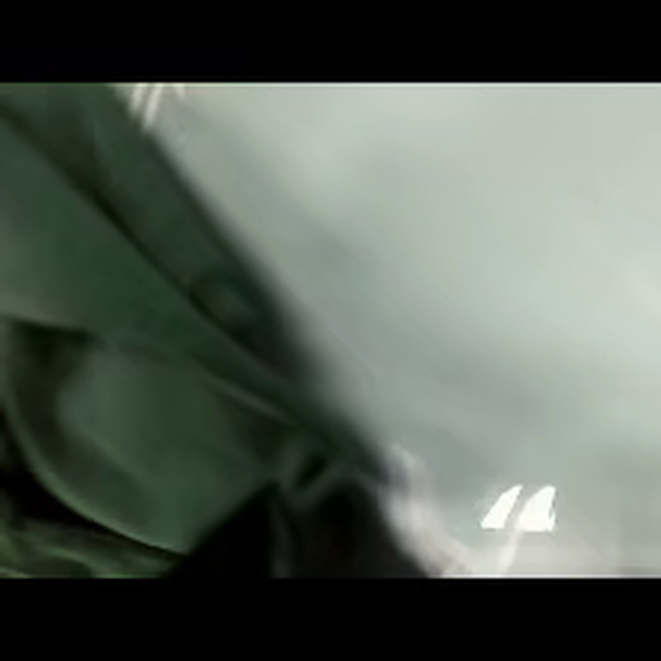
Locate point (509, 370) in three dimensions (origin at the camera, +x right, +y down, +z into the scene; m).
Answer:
(0.042, 0.000, 0.127)

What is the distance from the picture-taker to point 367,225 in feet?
0.433

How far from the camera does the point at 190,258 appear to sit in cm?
16.7

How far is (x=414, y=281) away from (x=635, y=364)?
0.136ft

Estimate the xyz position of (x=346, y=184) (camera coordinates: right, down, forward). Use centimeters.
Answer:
(1.1, -3.5, 13.0)

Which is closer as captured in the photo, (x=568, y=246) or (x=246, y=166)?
(x=568, y=246)

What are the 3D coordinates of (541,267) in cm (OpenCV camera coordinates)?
(4.2, -1.7, 11.3)

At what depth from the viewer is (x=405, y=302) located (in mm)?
135

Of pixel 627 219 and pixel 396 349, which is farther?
pixel 396 349

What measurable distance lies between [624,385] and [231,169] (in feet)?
0.293

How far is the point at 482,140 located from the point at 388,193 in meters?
0.021

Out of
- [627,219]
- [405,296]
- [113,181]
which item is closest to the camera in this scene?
[627,219]

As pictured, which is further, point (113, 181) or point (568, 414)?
point (113, 181)

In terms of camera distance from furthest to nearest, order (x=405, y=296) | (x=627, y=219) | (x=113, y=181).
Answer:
(x=113, y=181)
(x=405, y=296)
(x=627, y=219)

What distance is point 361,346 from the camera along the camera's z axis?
149 millimetres

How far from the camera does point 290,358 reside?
16.5cm

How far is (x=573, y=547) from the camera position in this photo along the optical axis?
0.139 meters

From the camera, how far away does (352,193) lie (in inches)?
5.12

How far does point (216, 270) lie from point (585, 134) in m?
0.090

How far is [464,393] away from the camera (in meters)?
0.137

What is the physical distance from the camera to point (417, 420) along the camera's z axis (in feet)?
0.491

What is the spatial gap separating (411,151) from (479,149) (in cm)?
1.3
